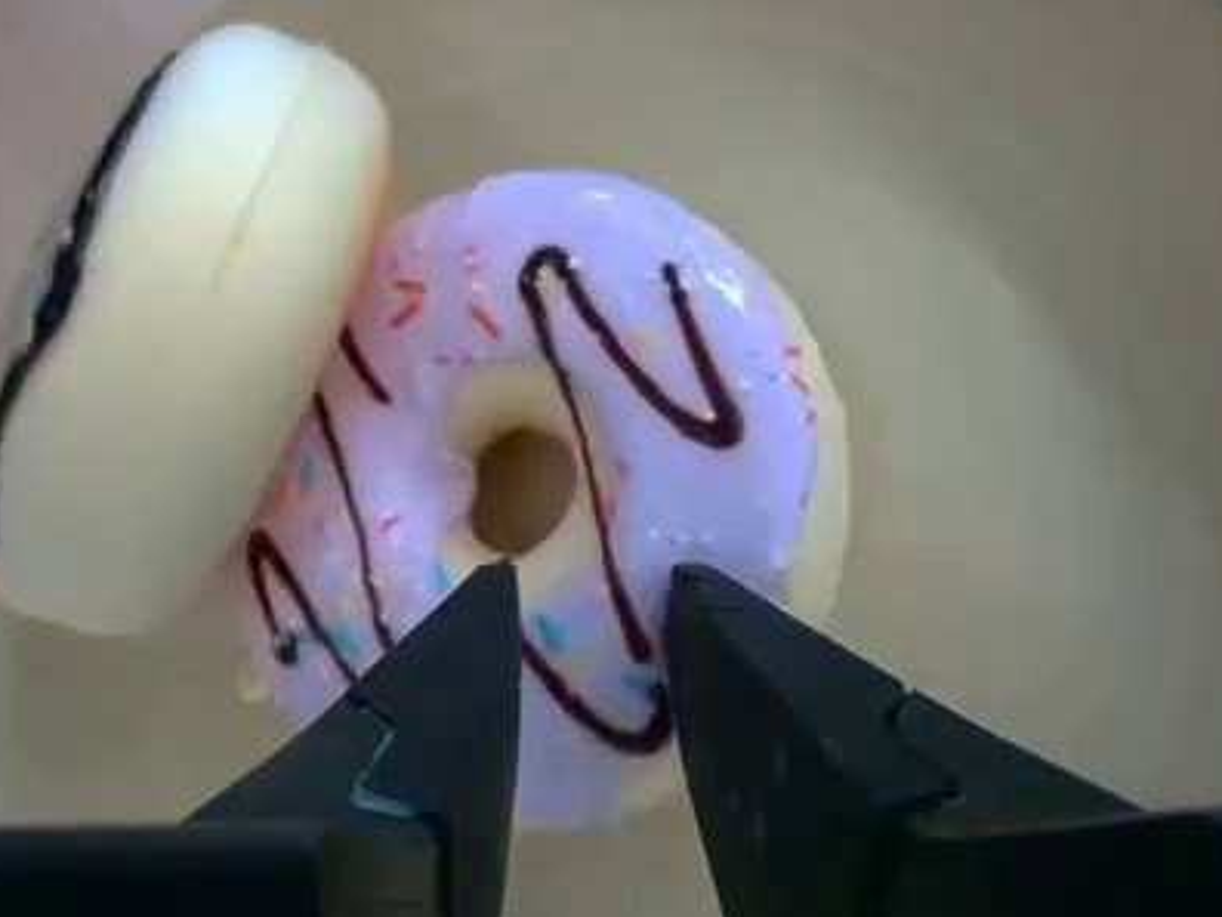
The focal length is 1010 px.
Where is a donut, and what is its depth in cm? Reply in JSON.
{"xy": [202, 267], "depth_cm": 10.6}
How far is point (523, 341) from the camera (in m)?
0.12
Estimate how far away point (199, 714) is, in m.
0.16
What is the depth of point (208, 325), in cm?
10.6
